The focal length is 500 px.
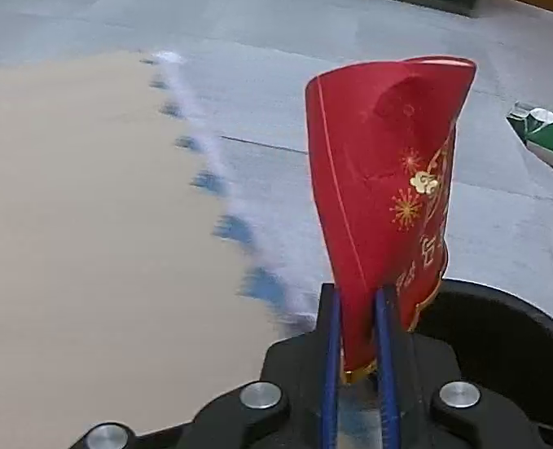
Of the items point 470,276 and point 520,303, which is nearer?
point 520,303

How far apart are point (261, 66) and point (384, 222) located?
1307 mm

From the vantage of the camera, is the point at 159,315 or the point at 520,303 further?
the point at 520,303

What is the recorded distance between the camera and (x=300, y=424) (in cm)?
8.2

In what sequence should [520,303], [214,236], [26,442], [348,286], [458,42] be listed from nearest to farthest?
1. [348,286]
2. [26,442]
3. [214,236]
4. [520,303]
5. [458,42]

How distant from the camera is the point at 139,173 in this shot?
0.895 ft

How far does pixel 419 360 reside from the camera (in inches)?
3.62

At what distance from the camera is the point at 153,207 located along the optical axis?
0.845 feet

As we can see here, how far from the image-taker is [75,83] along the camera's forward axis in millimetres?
330

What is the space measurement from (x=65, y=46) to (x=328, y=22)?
88.5 centimetres

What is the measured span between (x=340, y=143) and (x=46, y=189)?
201mm

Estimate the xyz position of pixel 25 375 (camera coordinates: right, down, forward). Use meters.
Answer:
(-0.109, 0.066, 0.189)

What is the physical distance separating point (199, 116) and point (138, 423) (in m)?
0.20

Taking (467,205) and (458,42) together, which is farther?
(458,42)

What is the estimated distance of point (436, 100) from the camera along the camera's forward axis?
0.12 meters

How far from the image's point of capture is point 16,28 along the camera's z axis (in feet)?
4.61

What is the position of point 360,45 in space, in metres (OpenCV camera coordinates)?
(0.261, -0.573, 1.512)

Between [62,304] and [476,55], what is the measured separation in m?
1.70

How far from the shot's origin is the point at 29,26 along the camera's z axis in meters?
1.42

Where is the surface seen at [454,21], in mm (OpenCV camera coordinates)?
(698, -810, 1788)

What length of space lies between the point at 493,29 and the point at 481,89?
1.978 ft

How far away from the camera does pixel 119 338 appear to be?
206 mm

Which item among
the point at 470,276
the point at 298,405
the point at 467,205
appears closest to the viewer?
the point at 298,405
